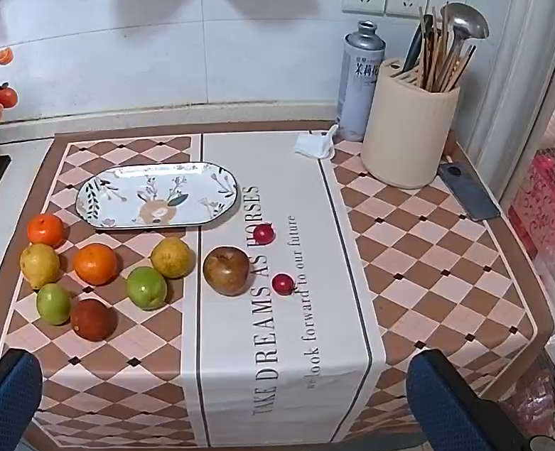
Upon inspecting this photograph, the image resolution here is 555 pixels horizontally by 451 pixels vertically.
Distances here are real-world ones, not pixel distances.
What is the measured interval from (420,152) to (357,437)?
52.4 centimetres

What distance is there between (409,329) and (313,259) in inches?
7.14

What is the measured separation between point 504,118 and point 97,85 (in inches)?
33.69

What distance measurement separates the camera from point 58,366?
0.510 meters

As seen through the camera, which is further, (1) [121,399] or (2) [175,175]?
(2) [175,175]

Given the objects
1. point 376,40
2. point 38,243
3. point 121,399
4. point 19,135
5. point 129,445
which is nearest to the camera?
point 121,399

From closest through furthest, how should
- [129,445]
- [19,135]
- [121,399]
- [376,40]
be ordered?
[121,399]
[129,445]
[376,40]
[19,135]

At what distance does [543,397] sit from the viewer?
99.5 centimetres

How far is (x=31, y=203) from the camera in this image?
2.367 feet

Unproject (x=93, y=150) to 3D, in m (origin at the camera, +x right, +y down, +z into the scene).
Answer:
(-0.376, -0.155, 0.838)

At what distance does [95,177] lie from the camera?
0.738 m

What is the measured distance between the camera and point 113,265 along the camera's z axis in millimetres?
603

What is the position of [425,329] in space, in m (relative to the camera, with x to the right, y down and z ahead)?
(0.213, 0.147, 0.590)

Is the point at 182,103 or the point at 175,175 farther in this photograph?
the point at 182,103

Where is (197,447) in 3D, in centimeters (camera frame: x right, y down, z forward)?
(-13.3, 39.5, 69.7)

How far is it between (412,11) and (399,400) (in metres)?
0.719

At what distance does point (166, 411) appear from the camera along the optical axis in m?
0.580

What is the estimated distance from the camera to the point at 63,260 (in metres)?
0.637

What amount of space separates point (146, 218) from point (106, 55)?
1.164 ft

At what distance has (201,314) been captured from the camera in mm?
589

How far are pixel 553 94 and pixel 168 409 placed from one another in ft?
2.955

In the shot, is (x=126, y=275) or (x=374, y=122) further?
(x=374, y=122)

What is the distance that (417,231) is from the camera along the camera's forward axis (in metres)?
0.725
